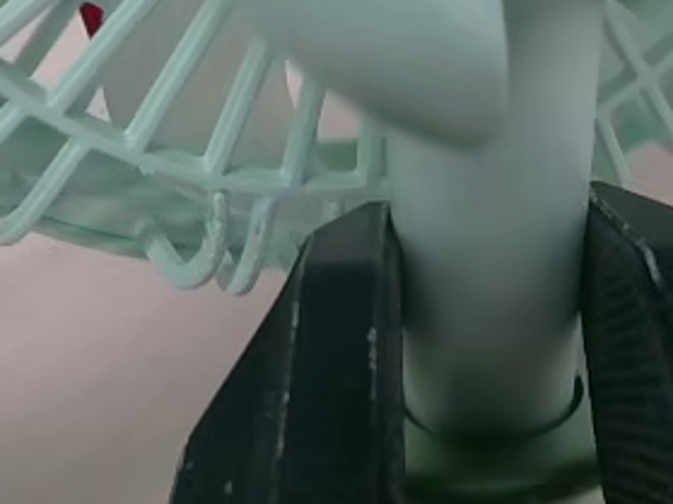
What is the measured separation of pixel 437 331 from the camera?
88 mm

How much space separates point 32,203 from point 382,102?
0.138 ft

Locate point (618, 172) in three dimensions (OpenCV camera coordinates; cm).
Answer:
(3.2, -0.9, 10.4)

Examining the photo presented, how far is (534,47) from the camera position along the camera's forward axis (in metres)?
0.068

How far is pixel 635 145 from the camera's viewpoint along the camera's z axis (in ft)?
0.343

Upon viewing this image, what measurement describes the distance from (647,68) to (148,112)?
0.171ft

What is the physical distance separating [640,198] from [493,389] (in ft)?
0.076

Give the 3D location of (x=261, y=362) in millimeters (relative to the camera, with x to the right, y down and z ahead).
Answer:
(-5, 8, 71)

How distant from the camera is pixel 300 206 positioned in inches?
3.74

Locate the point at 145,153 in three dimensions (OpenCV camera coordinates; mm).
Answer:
(-18, -9, 90)

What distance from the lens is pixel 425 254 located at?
3.26 inches

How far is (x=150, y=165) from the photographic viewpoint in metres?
0.090

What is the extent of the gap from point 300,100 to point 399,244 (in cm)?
1.7

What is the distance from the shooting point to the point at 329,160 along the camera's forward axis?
95 millimetres

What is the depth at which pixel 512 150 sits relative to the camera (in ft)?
0.241

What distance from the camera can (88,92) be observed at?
8.8 centimetres
